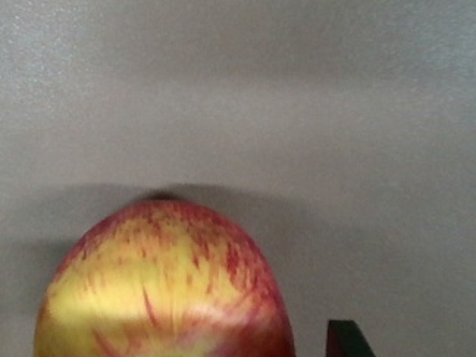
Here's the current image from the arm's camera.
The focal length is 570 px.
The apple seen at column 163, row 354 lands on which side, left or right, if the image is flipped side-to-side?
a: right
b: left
a: right
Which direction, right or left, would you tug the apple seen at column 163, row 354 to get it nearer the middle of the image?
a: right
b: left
a: right
